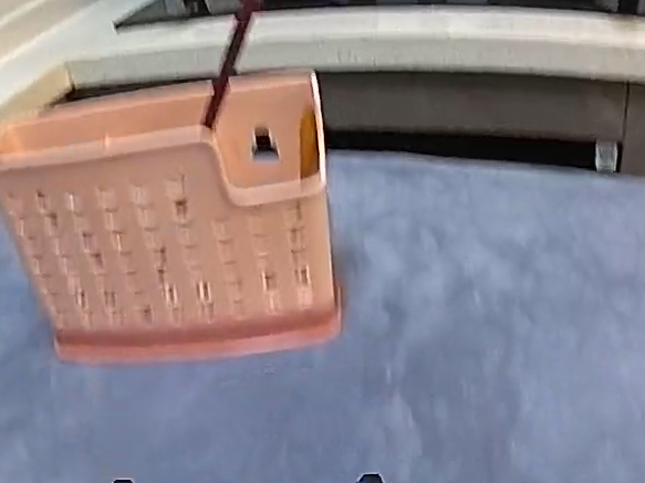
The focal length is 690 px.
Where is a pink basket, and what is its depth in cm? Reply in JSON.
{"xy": [164, 234], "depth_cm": 36.8}
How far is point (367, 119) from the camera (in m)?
0.765
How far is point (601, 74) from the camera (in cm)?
61.9
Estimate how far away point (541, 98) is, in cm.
67.5
